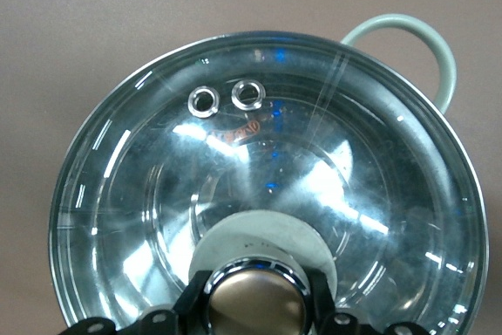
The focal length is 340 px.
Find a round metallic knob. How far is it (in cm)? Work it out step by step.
Position in the image: (256, 314)
Edge pixels: (208, 313), (306, 313)
Size in pixels = 306 - 208 = 98 px
Physical size ≈ 3.8 cm
Distance from the camera = focal length · physical size / size in pixels = 340 · 3.8 / 98 = 13.2 cm
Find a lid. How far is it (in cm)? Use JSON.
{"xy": [289, 124], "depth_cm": 19.5}
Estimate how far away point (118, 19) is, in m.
0.293
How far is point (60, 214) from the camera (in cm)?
18.0
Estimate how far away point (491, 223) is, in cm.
32.0
